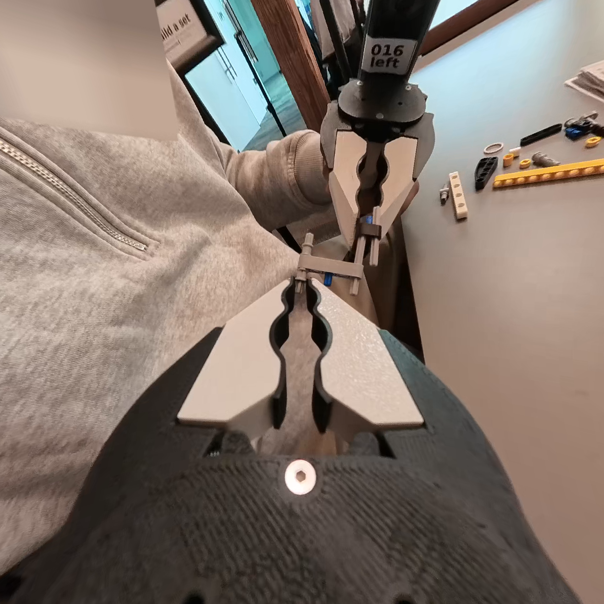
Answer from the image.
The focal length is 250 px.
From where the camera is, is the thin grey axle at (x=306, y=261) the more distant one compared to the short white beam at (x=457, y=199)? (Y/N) N
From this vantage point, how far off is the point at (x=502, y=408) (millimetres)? 142
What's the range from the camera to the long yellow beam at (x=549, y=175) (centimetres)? 21.0
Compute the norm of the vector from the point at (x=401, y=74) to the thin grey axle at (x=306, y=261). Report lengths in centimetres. 19.7
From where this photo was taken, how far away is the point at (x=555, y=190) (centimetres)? 20.6
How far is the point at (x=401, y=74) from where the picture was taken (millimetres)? 215
